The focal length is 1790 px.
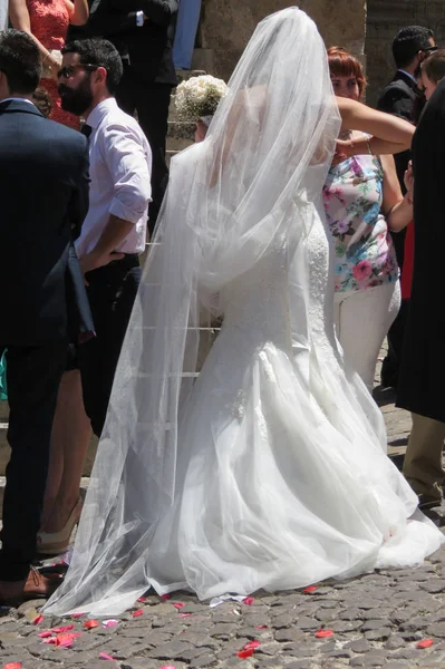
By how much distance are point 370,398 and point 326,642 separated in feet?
5.92

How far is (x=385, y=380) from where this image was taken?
11.4 metres

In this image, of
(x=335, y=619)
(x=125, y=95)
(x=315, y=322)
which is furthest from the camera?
(x=125, y=95)

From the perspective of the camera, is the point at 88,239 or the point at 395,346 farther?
the point at 395,346

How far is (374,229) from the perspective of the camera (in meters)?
8.15

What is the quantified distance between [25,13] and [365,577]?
526 cm

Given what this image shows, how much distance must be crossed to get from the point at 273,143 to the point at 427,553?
5.50 ft

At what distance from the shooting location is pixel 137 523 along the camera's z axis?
21.9ft

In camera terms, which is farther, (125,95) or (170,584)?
(125,95)

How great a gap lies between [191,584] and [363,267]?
2.15m

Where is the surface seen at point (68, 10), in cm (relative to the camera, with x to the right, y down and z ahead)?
(-95, -201, 1110)

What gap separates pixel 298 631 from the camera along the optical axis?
5.90 meters

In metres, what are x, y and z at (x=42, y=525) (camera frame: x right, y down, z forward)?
(-0.75, 0.80, 7.47)

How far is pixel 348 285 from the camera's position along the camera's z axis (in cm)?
808

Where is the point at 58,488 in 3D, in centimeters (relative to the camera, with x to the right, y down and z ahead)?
(-69, 65, 751)

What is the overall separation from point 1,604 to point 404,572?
148 cm

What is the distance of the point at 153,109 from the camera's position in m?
10.7

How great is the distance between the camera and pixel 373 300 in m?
8.14

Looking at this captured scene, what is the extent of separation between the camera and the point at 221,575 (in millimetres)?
6459

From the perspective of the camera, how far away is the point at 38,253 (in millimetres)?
6337

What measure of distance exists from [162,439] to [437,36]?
1544cm

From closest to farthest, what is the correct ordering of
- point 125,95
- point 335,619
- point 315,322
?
point 335,619 → point 315,322 → point 125,95
